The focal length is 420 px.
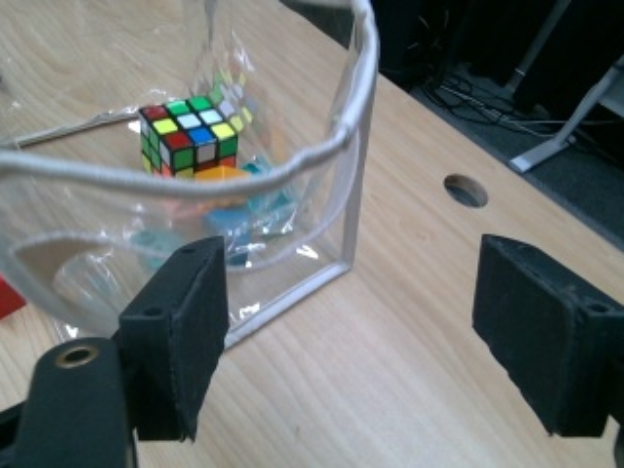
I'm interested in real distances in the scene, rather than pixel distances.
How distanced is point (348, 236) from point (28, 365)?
0.215 m

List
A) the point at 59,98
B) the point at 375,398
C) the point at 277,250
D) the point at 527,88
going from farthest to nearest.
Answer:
the point at 527,88
the point at 59,98
the point at 277,250
the point at 375,398

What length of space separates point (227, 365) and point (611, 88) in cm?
195.2

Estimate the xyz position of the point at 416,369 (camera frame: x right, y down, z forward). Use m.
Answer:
(0.073, 0.094, 0.294)

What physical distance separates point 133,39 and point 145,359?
0.512 meters

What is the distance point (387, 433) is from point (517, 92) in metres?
2.146

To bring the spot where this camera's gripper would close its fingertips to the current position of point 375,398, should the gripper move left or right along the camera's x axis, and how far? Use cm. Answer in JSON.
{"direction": "right", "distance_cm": 3.1}

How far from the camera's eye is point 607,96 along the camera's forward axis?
5.431ft

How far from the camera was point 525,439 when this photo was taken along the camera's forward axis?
278 mm

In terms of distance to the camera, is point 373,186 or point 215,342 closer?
point 215,342

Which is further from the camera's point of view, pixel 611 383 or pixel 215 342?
pixel 215 342

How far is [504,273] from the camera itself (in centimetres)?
8.7

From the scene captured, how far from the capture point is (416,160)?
0.454 meters

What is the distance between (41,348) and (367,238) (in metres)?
0.245

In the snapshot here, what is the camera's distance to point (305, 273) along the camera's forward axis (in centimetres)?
32.5

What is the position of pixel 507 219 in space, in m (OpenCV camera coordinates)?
(0.197, -0.015, 0.424)

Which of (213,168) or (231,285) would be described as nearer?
(231,285)

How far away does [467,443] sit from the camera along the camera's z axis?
0.880ft

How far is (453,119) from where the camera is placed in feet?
6.002

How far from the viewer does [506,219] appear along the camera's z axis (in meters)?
0.423

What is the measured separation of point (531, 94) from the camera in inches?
78.04

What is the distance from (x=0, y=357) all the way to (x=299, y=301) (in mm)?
182

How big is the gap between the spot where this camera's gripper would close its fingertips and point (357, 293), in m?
0.217

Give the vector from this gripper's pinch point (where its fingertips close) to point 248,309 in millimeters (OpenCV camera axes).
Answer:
(-54, 44, 183)

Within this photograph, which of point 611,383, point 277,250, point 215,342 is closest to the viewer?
point 611,383

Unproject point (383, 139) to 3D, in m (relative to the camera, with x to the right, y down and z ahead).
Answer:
(0.078, -0.104, 0.464)

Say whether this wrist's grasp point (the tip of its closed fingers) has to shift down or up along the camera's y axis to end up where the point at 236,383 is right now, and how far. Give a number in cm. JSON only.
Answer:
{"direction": "down", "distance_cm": 8.4}
